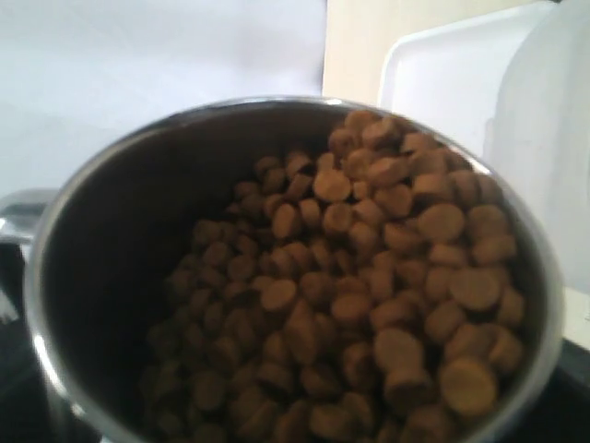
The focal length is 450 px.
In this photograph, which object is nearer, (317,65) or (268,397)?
(268,397)

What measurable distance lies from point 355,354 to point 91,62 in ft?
1.56

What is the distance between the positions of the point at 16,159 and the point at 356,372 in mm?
469

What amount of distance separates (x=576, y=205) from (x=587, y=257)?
0.106ft

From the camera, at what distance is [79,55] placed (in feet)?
1.51

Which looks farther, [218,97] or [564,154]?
[218,97]

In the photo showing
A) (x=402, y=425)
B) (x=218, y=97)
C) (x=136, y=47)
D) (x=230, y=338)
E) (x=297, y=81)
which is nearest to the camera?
(x=402, y=425)

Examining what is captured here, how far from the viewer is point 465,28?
357 mm

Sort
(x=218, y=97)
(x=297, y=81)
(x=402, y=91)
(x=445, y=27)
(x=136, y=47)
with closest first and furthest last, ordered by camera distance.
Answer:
1. (x=445, y=27)
2. (x=402, y=91)
3. (x=136, y=47)
4. (x=218, y=97)
5. (x=297, y=81)

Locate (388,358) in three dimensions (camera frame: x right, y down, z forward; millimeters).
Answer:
(15, 24, 71)

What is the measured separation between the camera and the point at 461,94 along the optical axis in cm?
36.8

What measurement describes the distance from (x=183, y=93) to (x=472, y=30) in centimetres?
30.0

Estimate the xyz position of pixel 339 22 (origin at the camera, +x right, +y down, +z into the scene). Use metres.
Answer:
(0.056, -0.214, 0.550)

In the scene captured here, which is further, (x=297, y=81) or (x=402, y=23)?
(x=297, y=81)

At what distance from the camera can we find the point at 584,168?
27.8 centimetres

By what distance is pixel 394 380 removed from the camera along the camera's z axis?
0.07m

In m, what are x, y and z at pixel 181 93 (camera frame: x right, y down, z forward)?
(-0.124, -0.118, 0.503)

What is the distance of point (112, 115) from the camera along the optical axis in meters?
0.47

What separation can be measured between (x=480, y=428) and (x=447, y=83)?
368 millimetres

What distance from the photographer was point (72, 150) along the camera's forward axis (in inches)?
18.12

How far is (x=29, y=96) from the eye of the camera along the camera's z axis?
445mm

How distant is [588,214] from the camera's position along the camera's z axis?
0.28 metres

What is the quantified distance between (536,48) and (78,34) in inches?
16.29
